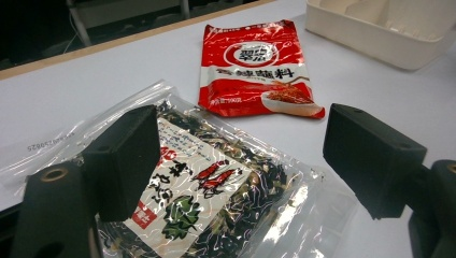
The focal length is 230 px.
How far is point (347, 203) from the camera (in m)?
0.20
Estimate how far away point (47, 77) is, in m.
0.34
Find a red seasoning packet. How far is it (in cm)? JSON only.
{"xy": [255, 83], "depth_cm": 30.1}
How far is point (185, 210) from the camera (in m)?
0.18
